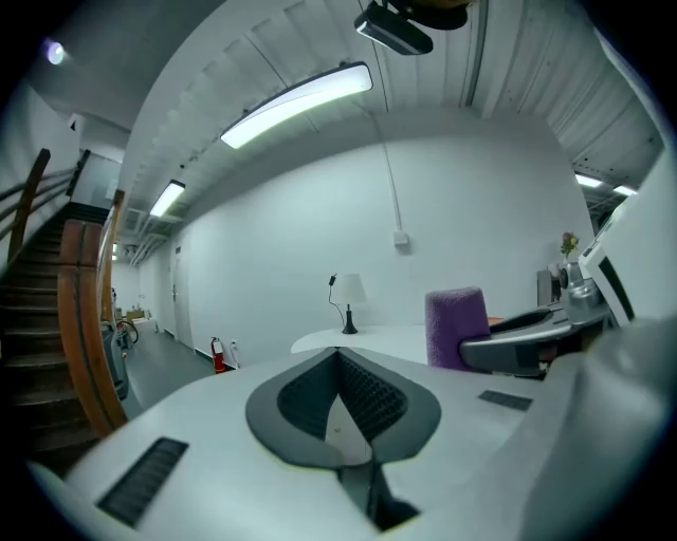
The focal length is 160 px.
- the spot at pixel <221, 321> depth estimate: 162 centimeters.
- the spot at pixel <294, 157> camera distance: 139 centimeters.
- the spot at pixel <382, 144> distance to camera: 110 centimeters.
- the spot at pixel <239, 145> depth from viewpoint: 101 centimeters.
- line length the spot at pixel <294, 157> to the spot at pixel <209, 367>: 269 centimeters.
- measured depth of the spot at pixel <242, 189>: 161 centimeters.
